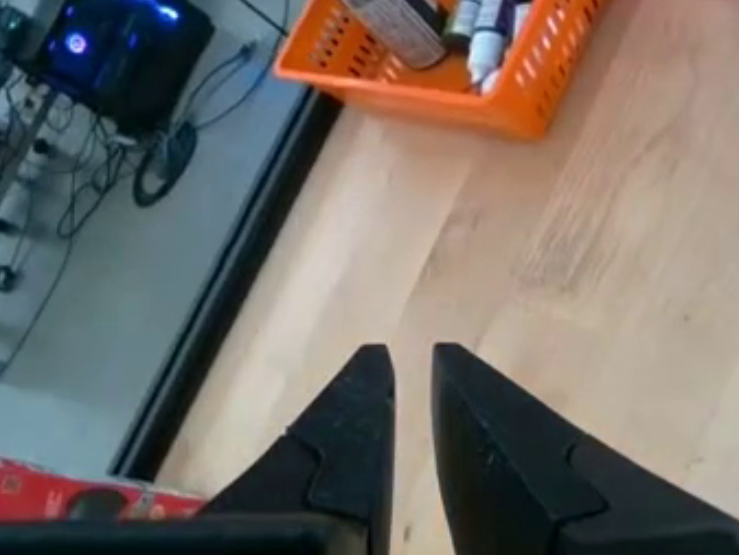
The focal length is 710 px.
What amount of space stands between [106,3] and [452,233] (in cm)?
221.3

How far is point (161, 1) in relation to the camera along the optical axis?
7.489 feet

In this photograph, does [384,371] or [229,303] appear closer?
[384,371]

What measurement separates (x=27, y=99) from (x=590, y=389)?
269.3 centimetres

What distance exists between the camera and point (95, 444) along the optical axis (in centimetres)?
197.1

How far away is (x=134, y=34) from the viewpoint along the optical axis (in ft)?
7.394

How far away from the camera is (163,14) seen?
2293mm

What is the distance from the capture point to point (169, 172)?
2245mm

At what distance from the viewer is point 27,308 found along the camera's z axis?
2.554m

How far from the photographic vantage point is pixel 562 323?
0.285 meters

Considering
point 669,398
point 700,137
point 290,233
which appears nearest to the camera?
point 669,398

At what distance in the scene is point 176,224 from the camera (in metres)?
2.103

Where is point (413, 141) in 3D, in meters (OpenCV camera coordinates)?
(0.022, -0.072, 0.372)

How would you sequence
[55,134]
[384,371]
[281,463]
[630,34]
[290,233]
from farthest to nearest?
[55,134] > [290,233] > [630,34] > [384,371] > [281,463]

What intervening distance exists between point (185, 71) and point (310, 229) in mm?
2180

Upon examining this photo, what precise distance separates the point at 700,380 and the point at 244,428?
22.6 cm

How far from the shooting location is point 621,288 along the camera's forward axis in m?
0.274

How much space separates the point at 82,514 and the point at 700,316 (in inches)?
10.39

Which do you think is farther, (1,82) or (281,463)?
(1,82)

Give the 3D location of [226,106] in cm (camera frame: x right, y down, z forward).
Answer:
(-44.1, -52.8, 215.0)

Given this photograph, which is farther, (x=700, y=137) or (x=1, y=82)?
(x=1, y=82)

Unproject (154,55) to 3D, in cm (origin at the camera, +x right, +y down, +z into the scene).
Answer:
(-72.0, -74.1, 230.9)

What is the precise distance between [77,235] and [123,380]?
76.4 centimetres
